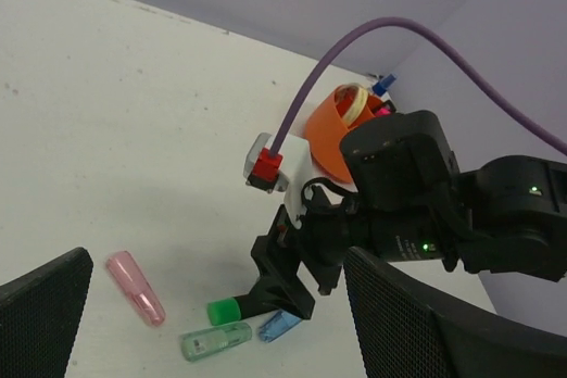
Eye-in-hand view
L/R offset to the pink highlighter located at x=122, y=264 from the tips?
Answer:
108mm to the left, more or less.
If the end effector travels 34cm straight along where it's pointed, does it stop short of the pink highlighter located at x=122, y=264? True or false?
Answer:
false
